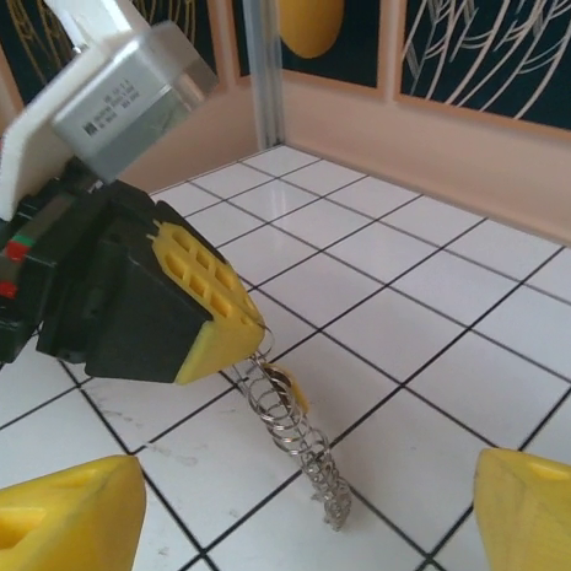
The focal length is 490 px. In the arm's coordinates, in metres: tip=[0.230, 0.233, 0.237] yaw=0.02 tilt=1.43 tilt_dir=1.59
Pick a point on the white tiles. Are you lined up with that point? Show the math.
White tiles: at (432, 333)
Where the gripper would land if it went straight down: below the image
Error right in the image ≈ 0.116 m
Error up in the image ≈ 0.299 m
Image right, in the arm's axes = (cos(yaw), sin(yaw)) = (cos(0.02), sin(0.02)) = (1.000, 0.020)
Image up, in the arm's axes = (-sin(yaw), cos(yaw)) = (-0.020, 1.000)
Move = error right · image right + error up · image up = 0.116 · (1.000, 0.020) + 0.299 · (-0.020, 1.000) = (0.110, 0.301) m
Target = tip + move = (0.230, 0.233) + (0.110, 0.301) = (0.340, 0.534) m
Distance to move = √(0.110² + 0.301²) = 0.320 m
Lined up (within 0.02 m)? 0.320 ≥ 0.02, so no
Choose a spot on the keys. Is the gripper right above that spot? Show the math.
Keys: at (326, 486)
Where the gripper would land if it went straight down: below the image
Error right in the image ≈ 0.007 m
Error up in the image ≈ 0.138 m
Image right, in the arm's axes = (cos(yaw), sin(yaw)) = (cos(0.02), sin(0.02)) = (1.000, 0.020)
Image up, in the arm's axes = (-sin(yaw), cos(yaw)) = (-0.020, 1.000)
Move = error right · image right + error up · image up = 0.007 · (1.000, 0.020) + 0.138 · (-0.020, 1.000) = (0.004, 0.138) m
Target = tip + move = (0.230, 0.233) + (0.004, 0.138) = (0.234, 0.371) m
Distance to move = √(0.004² + 0.138²) = 0.138 m
Lined up (within 0.02 m)? 0.138 ≥ 0.02, so no
